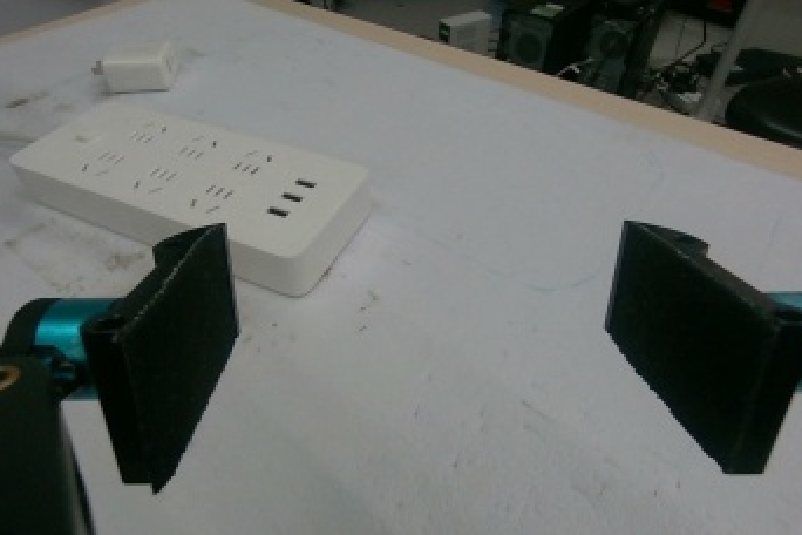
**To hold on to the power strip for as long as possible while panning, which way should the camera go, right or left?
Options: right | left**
left

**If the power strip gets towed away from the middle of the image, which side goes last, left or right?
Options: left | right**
right

